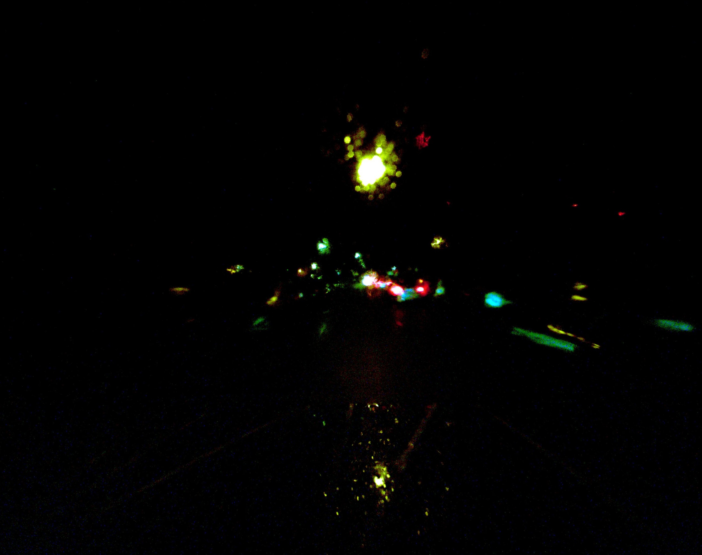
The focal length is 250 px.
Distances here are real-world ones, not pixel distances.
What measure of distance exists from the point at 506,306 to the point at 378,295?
10.6m

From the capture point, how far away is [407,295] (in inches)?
503

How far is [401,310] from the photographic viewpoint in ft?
36.7

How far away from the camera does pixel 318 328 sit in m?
8.29

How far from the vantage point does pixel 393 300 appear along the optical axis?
52.4 feet

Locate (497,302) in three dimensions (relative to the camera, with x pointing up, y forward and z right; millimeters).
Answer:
(-890, 9731, 5709)

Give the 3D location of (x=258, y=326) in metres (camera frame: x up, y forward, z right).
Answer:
(-1.18, 6.30, -2.40)

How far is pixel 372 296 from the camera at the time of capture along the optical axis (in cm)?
1879

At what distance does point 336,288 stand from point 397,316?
2168 centimetres

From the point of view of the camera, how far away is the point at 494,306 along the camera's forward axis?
983cm

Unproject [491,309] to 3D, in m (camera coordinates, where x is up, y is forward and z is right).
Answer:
(-1.20, 10.17, 5.73)

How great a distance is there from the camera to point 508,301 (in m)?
9.68

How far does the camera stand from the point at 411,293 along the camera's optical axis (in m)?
12.9

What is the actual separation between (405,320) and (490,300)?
152 inches

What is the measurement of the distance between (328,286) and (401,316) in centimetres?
977

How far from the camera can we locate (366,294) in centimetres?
2176
